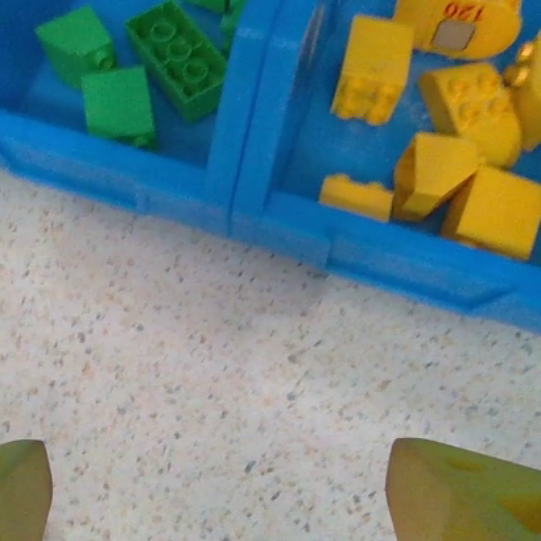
Tell me if the yellow brick at [376, 61] would slide into a 2 cm opening without touching the sides.
[A] No
[B] Yes
A
What depth does the camera see the green brick at [177, 54] at?
[A] 13.4 cm
[B] 57.0 cm
[C] 27.6 cm
C
